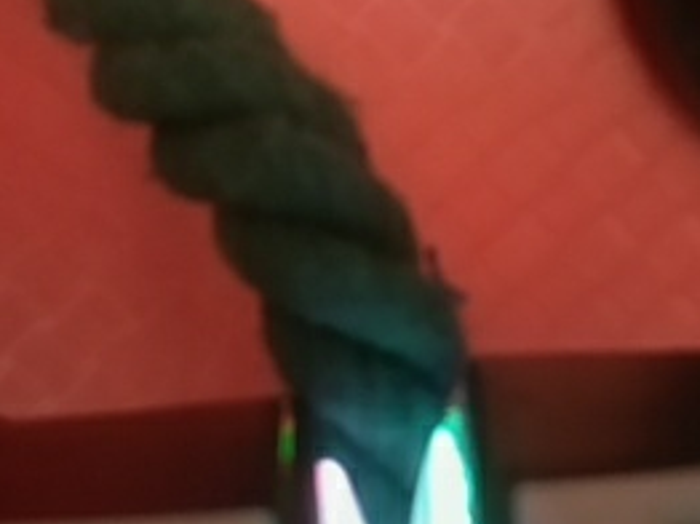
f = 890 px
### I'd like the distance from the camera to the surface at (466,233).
11.5 centimetres

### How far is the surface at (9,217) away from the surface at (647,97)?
8.2 centimetres

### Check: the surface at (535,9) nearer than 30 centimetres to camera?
yes

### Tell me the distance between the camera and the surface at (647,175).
11.5 centimetres

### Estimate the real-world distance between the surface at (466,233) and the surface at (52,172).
5.2 centimetres

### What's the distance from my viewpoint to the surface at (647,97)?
11.1 centimetres

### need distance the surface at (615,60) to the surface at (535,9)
1.3 centimetres

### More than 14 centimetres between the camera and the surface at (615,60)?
no

